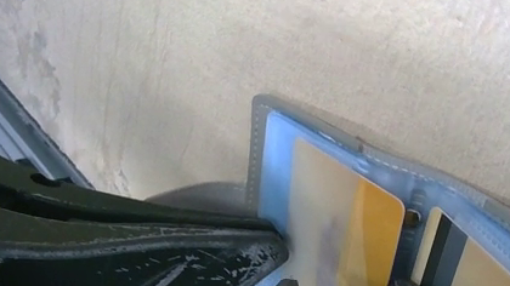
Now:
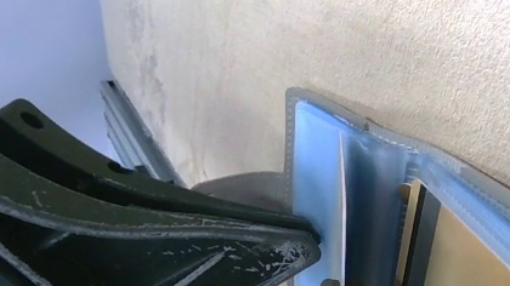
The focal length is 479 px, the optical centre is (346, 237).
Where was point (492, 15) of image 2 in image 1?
out of view
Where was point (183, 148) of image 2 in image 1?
[90, 144]
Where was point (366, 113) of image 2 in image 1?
[356, 132]
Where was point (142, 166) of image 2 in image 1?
[25, 160]
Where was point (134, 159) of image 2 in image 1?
[11, 150]
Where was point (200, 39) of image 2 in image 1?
[116, 24]
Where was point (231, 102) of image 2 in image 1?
[163, 100]
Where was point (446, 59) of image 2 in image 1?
[464, 88]
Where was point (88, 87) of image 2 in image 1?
out of view
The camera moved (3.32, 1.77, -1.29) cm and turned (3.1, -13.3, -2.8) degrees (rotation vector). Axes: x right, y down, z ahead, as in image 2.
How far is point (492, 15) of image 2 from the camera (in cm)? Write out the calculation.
Same point in image 1: out of view, so can't triangulate
Depth: about 11.2 cm
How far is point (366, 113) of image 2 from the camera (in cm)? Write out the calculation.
Same point in image 1: (356, 132)
Lens distortion: small
Corrected for the turn = (356, 132) rotated by (-3.1, 13.3, 2.8) degrees = (474, 159)
Disparity in x = 474 - 366 = 108 px
Pixels from centre = 474 - 346 = 128 px
Depth = (focal length * move right - pixels from centre * move ahead) / disparity = (479 * 3.32 - 128 * (-1.29)) / 108 = (1590.28 - (-165.12)) / 108 = 1755.4 / 108 = 16.3 cm
